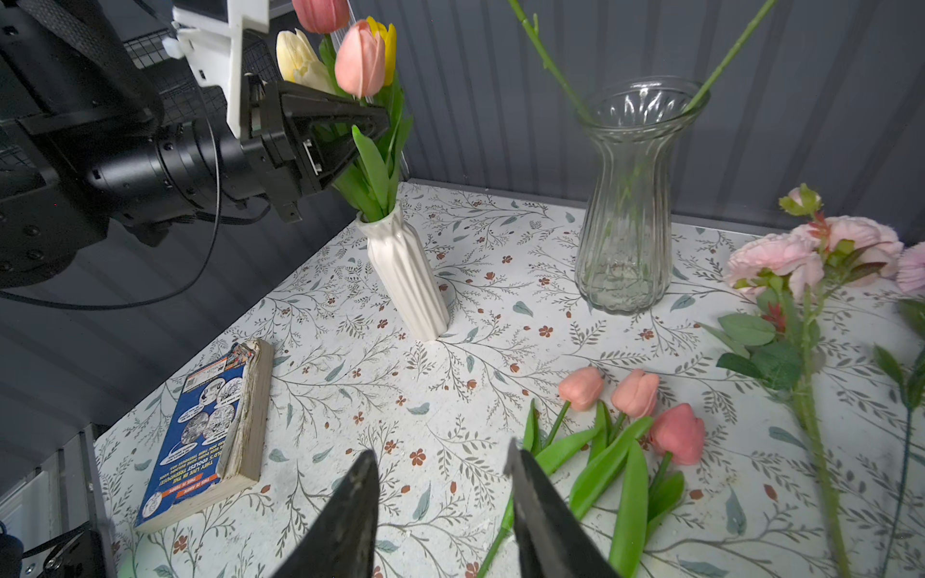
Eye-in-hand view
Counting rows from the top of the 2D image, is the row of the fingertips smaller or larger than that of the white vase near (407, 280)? larger
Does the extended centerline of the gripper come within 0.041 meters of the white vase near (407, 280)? no
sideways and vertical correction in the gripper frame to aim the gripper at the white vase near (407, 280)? left 0.049 meters; down 0.073 meters
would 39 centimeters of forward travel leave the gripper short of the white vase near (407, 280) no
